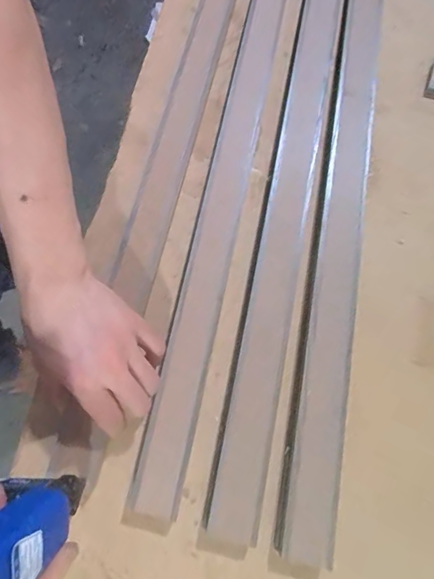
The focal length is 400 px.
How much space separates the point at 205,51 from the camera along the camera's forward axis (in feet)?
1.460

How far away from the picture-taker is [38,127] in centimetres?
25.3

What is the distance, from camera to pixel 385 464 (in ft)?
1.227

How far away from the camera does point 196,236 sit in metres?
0.379

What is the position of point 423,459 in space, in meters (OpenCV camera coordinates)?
(0.179, 0.146, 0.376)

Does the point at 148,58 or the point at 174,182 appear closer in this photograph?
the point at 174,182

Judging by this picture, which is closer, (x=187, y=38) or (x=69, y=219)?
(x=69, y=219)

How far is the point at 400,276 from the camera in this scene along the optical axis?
406 mm

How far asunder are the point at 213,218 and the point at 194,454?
0.739 ft

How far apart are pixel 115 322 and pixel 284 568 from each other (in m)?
0.247

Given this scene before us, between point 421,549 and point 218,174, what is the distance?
38.3cm

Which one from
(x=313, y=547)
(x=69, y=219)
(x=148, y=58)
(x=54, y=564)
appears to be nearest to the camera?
(x=54, y=564)

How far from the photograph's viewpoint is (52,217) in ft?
0.915

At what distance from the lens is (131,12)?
144.3cm

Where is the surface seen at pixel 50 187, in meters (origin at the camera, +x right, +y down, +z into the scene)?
(-0.121, -0.075, 0.272)

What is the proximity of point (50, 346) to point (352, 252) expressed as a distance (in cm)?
29.7

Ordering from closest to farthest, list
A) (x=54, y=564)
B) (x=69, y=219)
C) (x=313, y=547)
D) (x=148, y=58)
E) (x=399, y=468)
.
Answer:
(x=54, y=564), (x=69, y=219), (x=313, y=547), (x=399, y=468), (x=148, y=58)

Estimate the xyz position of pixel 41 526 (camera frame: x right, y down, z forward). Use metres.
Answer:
(-0.106, 0.140, 0.240)

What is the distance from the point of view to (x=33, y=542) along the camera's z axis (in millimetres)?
228

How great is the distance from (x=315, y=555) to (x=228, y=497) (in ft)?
0.253

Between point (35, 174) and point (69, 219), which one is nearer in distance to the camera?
point (35, 174)

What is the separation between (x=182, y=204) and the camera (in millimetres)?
410

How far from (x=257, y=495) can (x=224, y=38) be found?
18.82 inches
